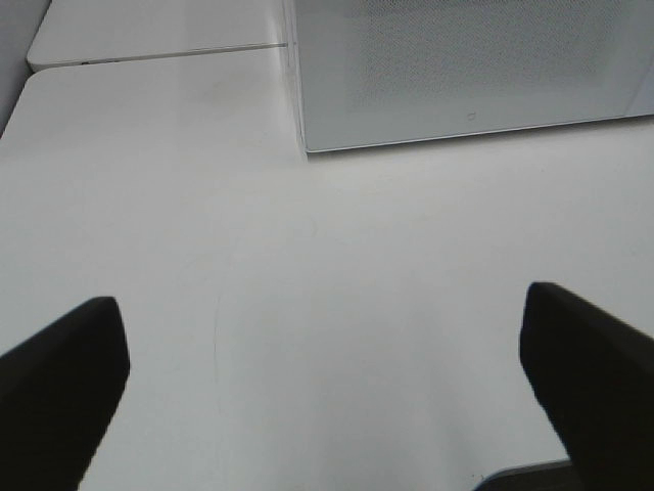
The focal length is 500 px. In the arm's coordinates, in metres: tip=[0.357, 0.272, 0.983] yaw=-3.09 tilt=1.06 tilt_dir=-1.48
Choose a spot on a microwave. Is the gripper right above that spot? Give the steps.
Microwave: at (386, 72)
Spot straight below the gripper: below the picture
Error right in the picture ~ 0.052 m
Error up in the picture ~ 0.356 m
Picture right, in the arm's axes = (cos(yaw), sin(yaw)) = (cos(-3.09), sin(-3.09)) = (-0.999, -0.052)
Picture up, in the arm's axes = (-sin(yaw), cos(yaw)) = (0.052, -0.999)
Move = error right * picture right + error up * picture up = 0.052 * (-0.999, -0.052) + 0.356 * (0.052, -0.999) = (-0.033, -0.358) m
New position = tip + move = (0.357, 0.272) + (-0.033, -0.358) = (0.324, -0.086) m
Length of the move = sqrt((-0.033)**2 + (-0.358)**2) = 0.360 m
Lined up (within 0.02 m)? 0.360 >= 0.02, so no
